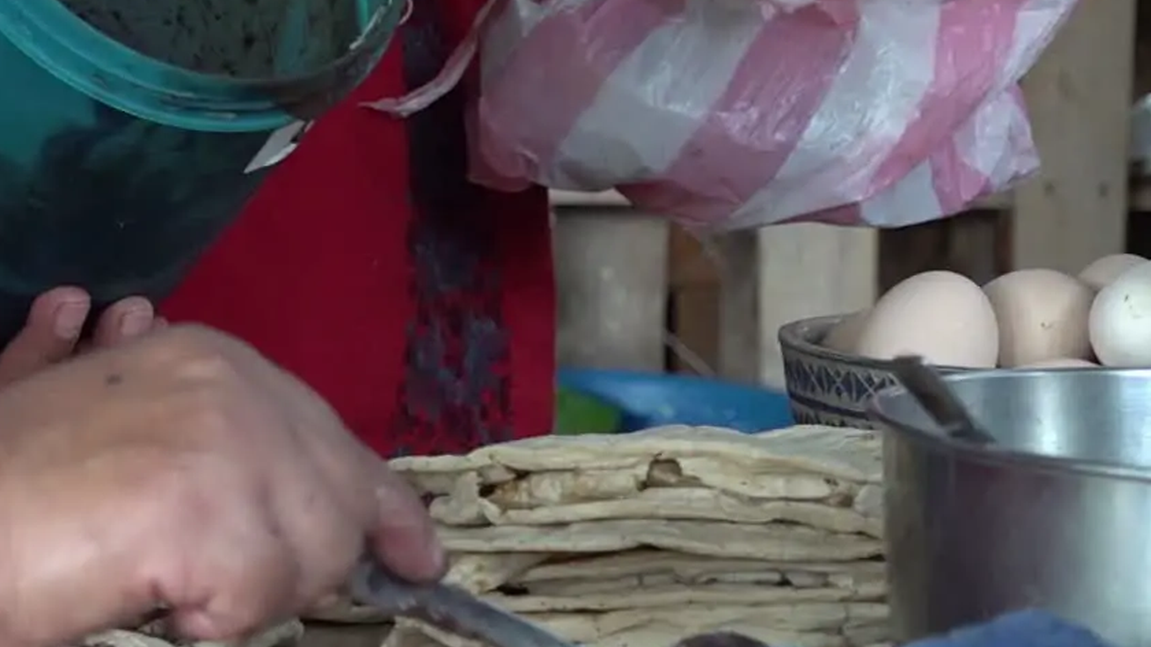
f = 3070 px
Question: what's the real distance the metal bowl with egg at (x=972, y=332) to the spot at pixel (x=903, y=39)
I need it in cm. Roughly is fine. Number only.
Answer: 15

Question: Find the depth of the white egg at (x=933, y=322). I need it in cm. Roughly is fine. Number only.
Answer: 120

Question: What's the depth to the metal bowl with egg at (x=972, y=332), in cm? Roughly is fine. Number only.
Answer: 121

